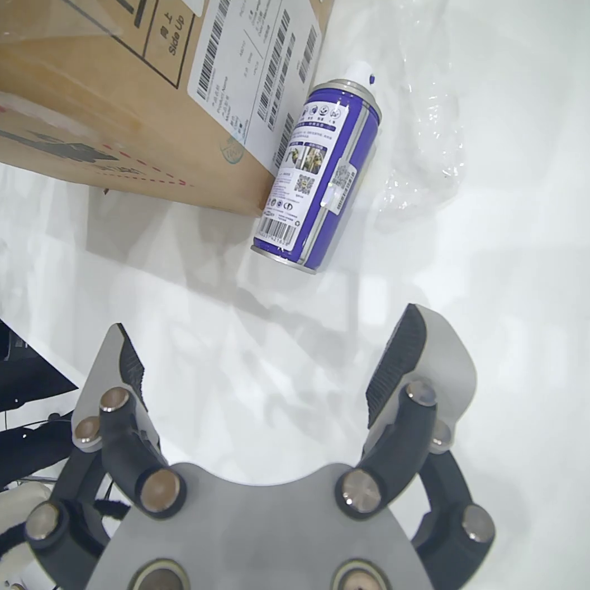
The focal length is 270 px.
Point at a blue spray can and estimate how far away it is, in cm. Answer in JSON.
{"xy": [323, 178], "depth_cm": 14.3}
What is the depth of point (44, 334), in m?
0.358
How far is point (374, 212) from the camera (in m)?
0.168
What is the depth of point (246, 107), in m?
0.137
